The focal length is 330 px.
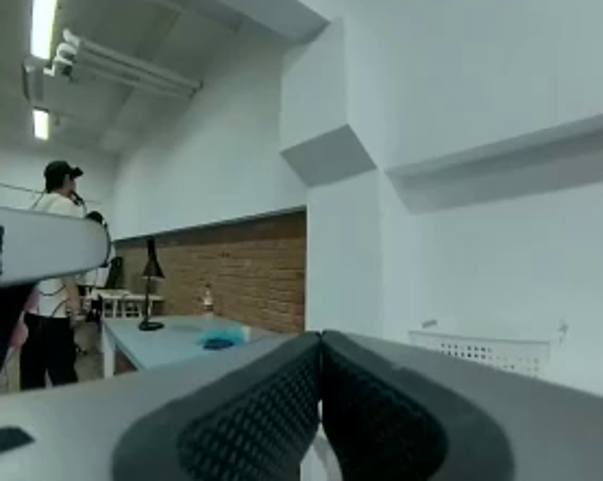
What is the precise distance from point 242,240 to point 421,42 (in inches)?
62.95

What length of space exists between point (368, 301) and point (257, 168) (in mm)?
1084

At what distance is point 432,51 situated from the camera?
98.4cm

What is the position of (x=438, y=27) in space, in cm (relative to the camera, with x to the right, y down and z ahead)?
(49.5, -75.4, 95.9)

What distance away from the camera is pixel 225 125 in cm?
227.3

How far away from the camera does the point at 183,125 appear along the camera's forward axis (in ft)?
9.813

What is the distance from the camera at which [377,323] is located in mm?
1091

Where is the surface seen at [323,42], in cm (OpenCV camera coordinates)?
(8.4, -81.5, 119.5)

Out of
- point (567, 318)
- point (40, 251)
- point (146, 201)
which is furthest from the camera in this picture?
point (146, 201)

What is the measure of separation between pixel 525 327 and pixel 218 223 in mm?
1889

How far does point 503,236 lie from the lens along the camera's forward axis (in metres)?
0.949

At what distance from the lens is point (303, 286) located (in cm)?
169.8

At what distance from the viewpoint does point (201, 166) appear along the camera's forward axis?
8.228 ft

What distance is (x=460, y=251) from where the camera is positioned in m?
1.064

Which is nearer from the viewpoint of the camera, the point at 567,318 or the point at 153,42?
the point at 567,318

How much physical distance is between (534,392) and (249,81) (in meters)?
2.357

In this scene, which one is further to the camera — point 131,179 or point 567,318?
point 131,179

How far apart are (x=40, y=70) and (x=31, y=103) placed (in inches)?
30.89

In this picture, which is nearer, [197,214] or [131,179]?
[197,214]

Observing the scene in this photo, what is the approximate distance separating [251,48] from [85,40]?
1.455 meters

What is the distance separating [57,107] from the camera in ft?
11.519

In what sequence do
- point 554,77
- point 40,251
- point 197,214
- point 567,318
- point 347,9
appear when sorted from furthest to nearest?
point 197,214 → point 347,9 → point 567,318 → point 554,77 → point 40,251

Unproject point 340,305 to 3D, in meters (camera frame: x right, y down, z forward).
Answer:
(0.143, 0.244, 1.226)
